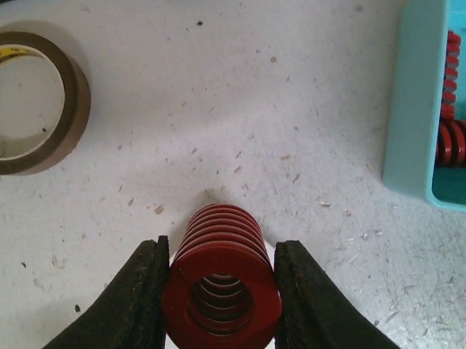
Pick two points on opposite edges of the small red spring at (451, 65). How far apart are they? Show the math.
Real size ≈ 5.1 cm
Opposite edges: (447, 119), (454, 33)
Size in pixels = √((454 - 447)² + (119 - 33)²) = 86 px
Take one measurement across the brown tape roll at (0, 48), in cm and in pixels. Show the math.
Real size ≈ 9.8 cm
Opposite edges: (14, 32), (14, 174)
Size in pixels = 174 - 32 = 142 px
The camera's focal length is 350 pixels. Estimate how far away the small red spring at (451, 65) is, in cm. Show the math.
Depth = focal length · real size / size in pixels = 350 · 5.1 / 86 = 20.8 cm
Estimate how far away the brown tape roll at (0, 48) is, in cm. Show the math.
Depth = focal length · real size / size in pixels = 350 · 9.8 / 142 = 24.2 cm
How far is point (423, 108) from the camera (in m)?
0.176
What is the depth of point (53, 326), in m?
0.229
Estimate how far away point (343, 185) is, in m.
0.229
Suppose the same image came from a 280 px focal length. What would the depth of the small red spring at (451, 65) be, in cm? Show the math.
Depth = focal length · real size / size in pixels = 280 · 5.1 / 86 = 16.6 cm
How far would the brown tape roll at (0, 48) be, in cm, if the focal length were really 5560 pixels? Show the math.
Depth = focal length · real size / size in pixels = 5560 · 9.8 / 142 = 383.7 cm
